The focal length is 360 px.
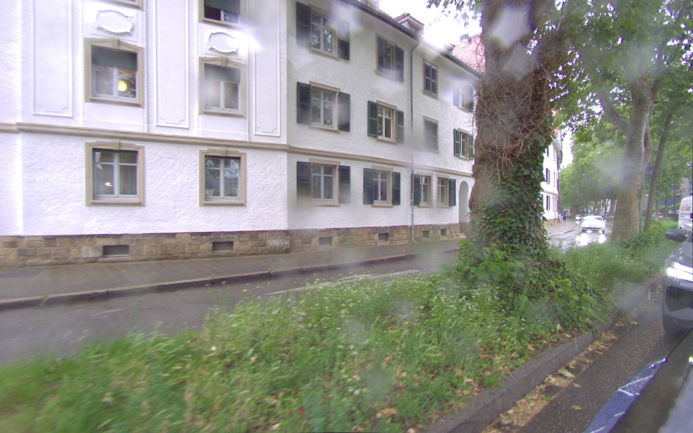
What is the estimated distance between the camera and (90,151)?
1068 cm

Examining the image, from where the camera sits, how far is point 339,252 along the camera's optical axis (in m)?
13.4

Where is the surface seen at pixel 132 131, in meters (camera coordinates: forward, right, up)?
(11.05, -6.45, 2.40)

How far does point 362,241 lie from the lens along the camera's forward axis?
1557 cm

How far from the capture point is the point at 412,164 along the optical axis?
18015mm

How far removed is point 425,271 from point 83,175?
33.9 feet

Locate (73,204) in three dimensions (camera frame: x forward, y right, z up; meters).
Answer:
(10.52, -7.88, 0.22)

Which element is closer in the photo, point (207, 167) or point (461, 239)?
point (461, 239)

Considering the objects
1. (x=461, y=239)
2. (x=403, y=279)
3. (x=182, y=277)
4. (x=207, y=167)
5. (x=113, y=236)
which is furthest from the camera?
(x=403, y=279)

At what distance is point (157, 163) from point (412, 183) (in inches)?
454

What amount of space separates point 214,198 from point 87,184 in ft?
11.9

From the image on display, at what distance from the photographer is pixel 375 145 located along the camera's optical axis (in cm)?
1628

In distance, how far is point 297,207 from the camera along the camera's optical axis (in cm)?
1375

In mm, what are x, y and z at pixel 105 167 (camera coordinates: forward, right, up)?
(11304, -7442, 1372)

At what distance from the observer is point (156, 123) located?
11360 millimetres

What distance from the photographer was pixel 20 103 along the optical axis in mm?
10178

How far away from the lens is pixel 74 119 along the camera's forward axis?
10.5 m

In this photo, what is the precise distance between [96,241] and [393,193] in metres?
11.8

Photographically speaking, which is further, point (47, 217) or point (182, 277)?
point (47, 217)

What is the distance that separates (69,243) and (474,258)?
1117 cm

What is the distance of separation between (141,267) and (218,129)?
4898 millimetres

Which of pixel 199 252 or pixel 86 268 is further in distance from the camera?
pixel 199 252

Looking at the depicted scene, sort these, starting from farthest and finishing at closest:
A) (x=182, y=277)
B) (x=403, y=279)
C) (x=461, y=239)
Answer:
(x=403, y=279) > (x=182, y=277) > (x=461, y=239)
